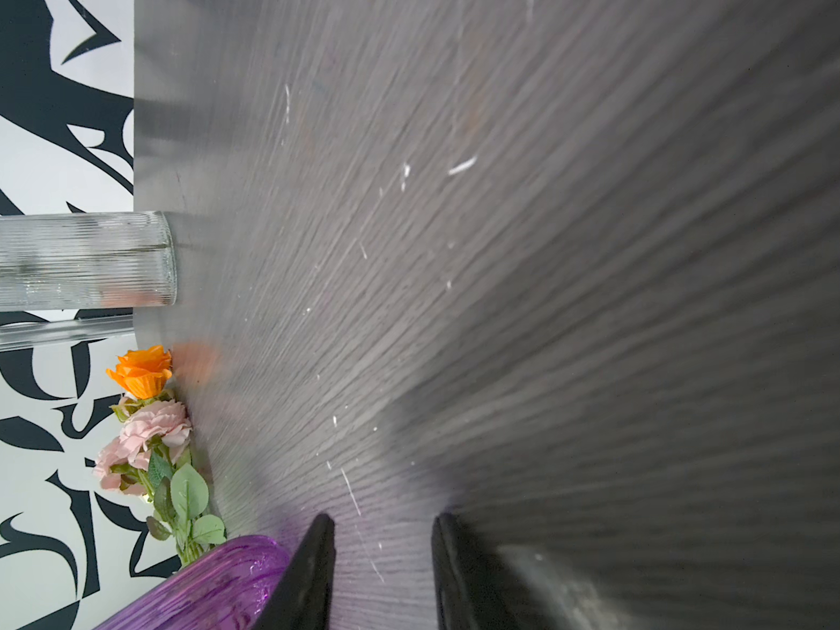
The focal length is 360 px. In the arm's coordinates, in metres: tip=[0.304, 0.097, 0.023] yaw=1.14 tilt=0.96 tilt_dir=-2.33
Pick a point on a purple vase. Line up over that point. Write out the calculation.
Purple vase: pixel (207, 604)
Where the gripper would land: (425, 507)
Error right in the image: about -0.095 m
Error up in the image: about -0.081 m
Image right, in the arm's axes = (cos(yaw), sin(yaw)) = (cos(1.14), sin(1.14)) = (0.418, 0.909)
Image up, in the arm's axes = (-sin(yaw), cos(yaw)) = (-0.909, 0.418)
Move = error right * image right + error up * image up = -0.095 * (0.418, 0.909) + (-0.081) * (-0.909, 0.418) = (0.034, -0.120) m
Goal = tip + move = (0.304, 0.097) + (0.034, -0.120) = (0.338, -0.023) m
Distance to move = sqrt(0.034^2 + (-0.120)^2) = 0.125 m
Lined up before the move (within 0.02 m)? 0.125 >= 0.02, so no
